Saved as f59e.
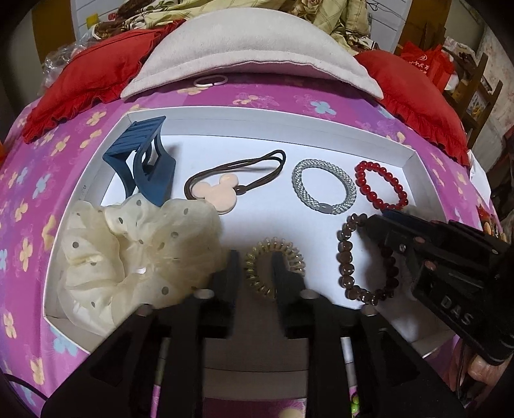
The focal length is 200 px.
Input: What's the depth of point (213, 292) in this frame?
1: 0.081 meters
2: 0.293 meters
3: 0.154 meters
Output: 1
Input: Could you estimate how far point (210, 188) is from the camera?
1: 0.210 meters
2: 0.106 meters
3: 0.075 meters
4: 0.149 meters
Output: 4
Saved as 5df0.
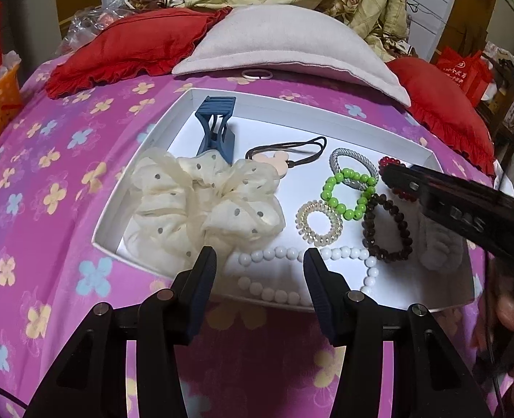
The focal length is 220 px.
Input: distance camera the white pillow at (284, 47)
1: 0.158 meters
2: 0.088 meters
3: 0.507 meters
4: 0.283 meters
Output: 4
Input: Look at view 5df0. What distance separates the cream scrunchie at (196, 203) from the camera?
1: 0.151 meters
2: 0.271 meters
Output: 1
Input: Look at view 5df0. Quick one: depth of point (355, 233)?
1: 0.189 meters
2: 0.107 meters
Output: 1
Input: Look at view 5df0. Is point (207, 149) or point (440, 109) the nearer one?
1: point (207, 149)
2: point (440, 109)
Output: 1
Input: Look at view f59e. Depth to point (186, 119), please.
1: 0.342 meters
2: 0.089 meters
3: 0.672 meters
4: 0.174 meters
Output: 4
